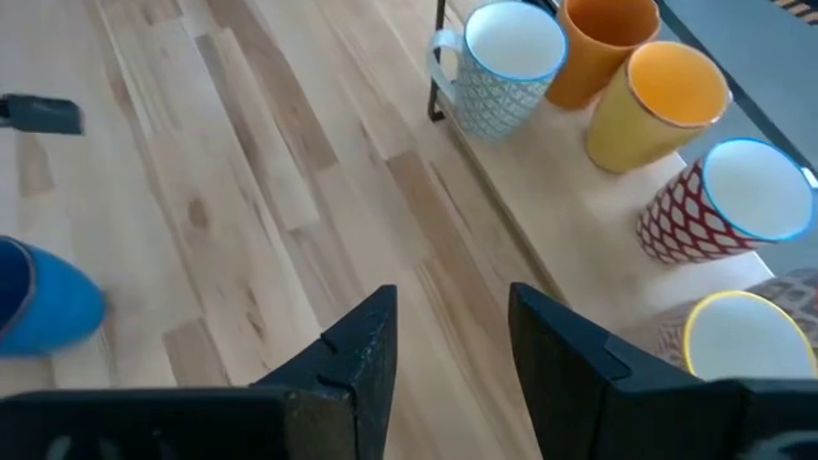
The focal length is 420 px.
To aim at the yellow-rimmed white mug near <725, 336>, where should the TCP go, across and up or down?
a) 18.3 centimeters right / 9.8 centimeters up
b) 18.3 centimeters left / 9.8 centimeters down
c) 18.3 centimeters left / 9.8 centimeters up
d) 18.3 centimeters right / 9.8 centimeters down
d
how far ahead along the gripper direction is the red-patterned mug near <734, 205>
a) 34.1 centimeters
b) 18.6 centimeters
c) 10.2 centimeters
b
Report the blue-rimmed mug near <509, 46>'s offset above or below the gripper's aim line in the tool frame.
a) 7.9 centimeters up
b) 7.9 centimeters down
a
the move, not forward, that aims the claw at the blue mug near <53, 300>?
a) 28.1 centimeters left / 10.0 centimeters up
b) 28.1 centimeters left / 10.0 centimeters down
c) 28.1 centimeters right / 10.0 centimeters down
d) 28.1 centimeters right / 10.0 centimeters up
b
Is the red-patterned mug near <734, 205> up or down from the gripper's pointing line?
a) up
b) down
b
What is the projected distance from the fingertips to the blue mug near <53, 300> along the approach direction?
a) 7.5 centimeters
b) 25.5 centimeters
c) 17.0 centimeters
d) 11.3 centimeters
c
